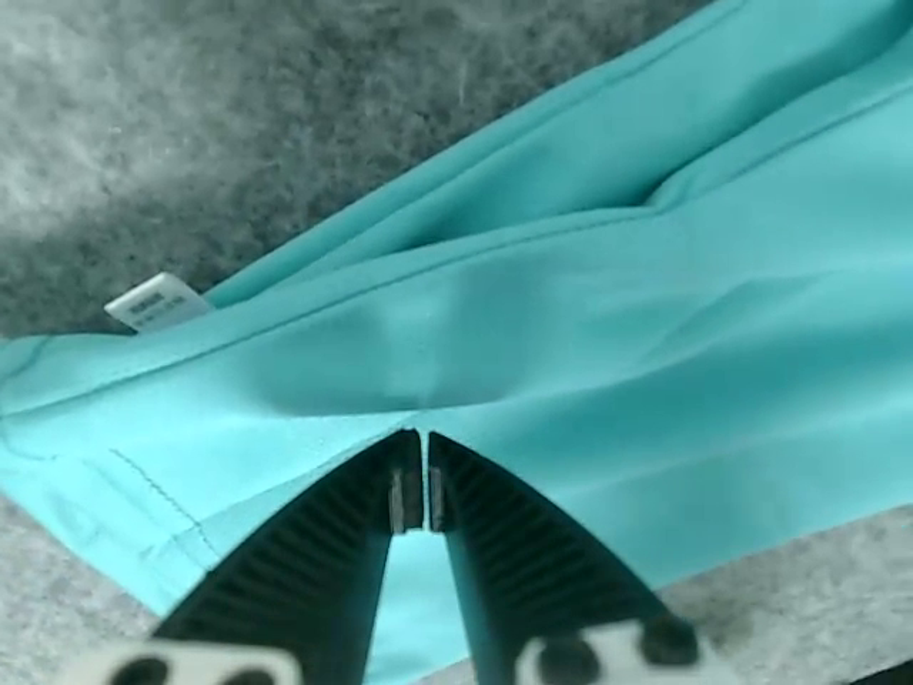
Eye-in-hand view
How long is the small white label at column 157, row 303, measured along its longest visible side? Answer in centimetres. Leave out the unit.
=> 1.7
What's the distance to the small white label at column 157, row 303 from the camera position? Answer in centimetres. Leave out the unit.
=> 12.6
